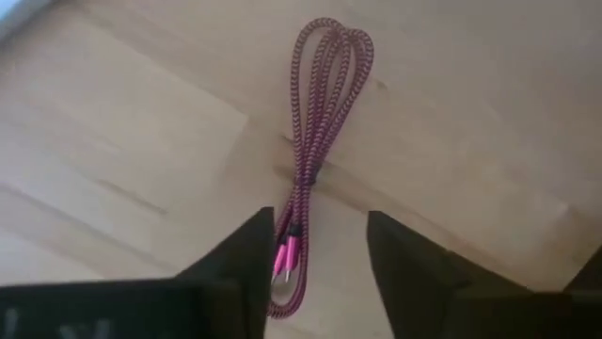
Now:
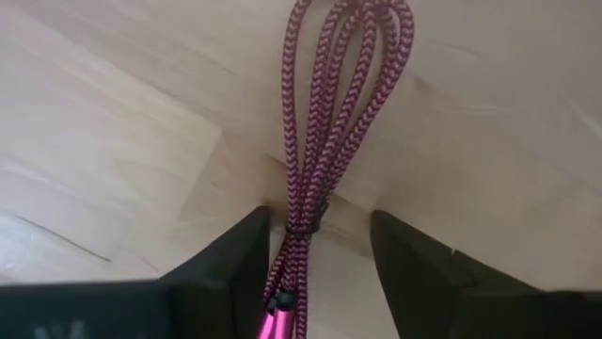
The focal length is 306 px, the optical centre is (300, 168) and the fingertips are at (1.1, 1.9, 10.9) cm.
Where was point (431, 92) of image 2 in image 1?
[387, 90]
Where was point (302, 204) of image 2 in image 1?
[304, 165]
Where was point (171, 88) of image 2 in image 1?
[208, 86]
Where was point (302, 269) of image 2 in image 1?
[305, 210]
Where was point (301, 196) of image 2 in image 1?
[304, 160]
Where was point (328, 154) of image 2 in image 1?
[322, 131]
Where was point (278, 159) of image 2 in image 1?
[287, 137]
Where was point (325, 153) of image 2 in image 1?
[320, 131]
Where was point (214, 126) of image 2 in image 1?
[243, 113]
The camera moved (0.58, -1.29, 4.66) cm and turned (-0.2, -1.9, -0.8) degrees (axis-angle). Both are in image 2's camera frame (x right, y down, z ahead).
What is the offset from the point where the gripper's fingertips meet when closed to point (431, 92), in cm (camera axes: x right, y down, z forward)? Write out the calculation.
Match in image 1: (387, 90)
Lens distortion: small
With the camera's turn undone = (387, 90) rotated by (0.2, 1.9, 0.8) degrees = (399, 89)
Shift in x = 399 - 431 = -32 px
Pixels from centre = 399 - 300 = 99 px
Depth = (focal length * move right - pixels from centre * move ahead) / shift = (306 * 0.58 - 99 * 4.66) / (-32) = (177.48 - 461.34) / (-32) = -283.86 / (-32) = 8.9 cm
Right of the camera = (x - centre x) * depth / focal length = (431 - 300) * 8.9 / 306 = 3.8 cm
Down from the camera = (y - centre y) * depth / focal length = (92 - 168) * 8.9 / 306 = -2.2 cm
Offset = (right, down, depth) - fingertips = (3.8, -2.2, 8.9) - (1.1, 1.9, 10.9) = (2.7, -4.1, -2.0) cm
Would closing now pinch that exact spot? no
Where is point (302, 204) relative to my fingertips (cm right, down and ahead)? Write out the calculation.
Match in image 1: (304, 165)
Lens distortion: small
With the camera's turn undone = (304, 165) rotated by (0.2, 1.9, 0.8) degrees = (314, 164)
Shift in y = 164 - 204 = -40 px
Pixels from centre = 164 - 168 = -4 px
Depth = (focal length * move down - pixels from centre * move ahead) / shift = (306 * (-1.29) - (-4) * 4.66) / (-40) = (-394.74 - (-18.64)) / (-40) = -376.1 / (-40) = 9.4 cm
Right of the camera = (x - centre x) * depth / focal length = (302 - 300) * 9.4 / 306 = 0.1 cm
Down from the camera = (y - centre y) * depth / focal length = (204 - 168) * 9.4 / 306 = 1.1 cm
Offset = (right, down, depth) - fingertips = (0.1, 1.1, 9.4) - (1.1, 1.9, 10.9) = (-1.0, -0.8, -1.5) cm
Would closing now pinch that exact spot? maybe
